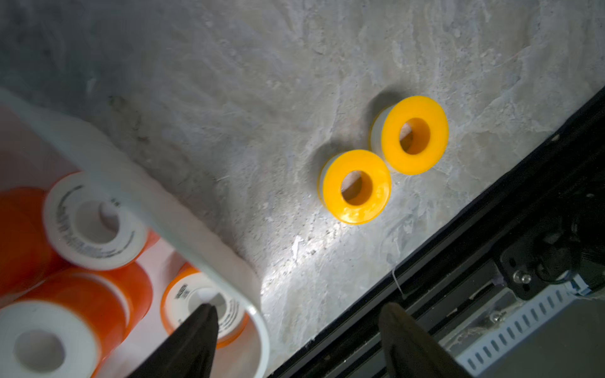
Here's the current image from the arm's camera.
The depth of pixel 332,316 is 0.217m.
Between pixel 532,308 and pixel 222,333, the one more in the foreground is pixel 222,333.
A straight line from pixel 252,113 to pixel 332,316 would be 0.199m long.
The camera is separated from pixel 380,88 by 0.182m.
The distance from the camera to pixel 341,327 is 0.231m.
In this photo, of pixel 252,113 and pixel 292,367, the one closer to the camera is pixel 252,113.
A string stretched from pixel 341,327 to pixel 532,308 would measure 0.212m.
The segment joining pixel 292,367 and pixel 222,333 has a length of 0.096m.
